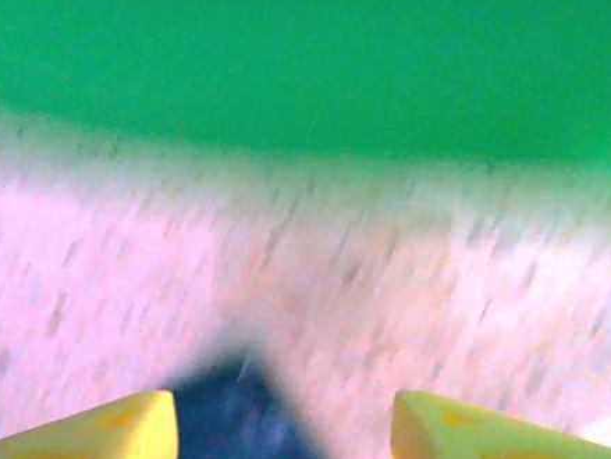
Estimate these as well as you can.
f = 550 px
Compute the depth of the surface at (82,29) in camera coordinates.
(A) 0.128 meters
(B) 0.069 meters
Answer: (A) 0.128 meters
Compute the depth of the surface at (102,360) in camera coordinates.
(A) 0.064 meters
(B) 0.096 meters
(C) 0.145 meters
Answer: (C) 0.145 meters
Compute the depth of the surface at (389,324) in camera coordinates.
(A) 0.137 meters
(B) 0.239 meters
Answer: (A) 0.137 meters
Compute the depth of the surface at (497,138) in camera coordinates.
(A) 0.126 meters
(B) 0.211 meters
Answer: (A) 0.126 meters
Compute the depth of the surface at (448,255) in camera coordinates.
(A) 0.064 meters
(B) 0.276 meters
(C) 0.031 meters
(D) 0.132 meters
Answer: (D) 0.132 meters
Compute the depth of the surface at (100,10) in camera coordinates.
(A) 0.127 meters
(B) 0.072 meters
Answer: (A) 0.127 meters
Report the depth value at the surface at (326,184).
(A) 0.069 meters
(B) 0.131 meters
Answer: (B) 0.131 meters
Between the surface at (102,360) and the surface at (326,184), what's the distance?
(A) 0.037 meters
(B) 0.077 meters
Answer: (B) 0.077 meters
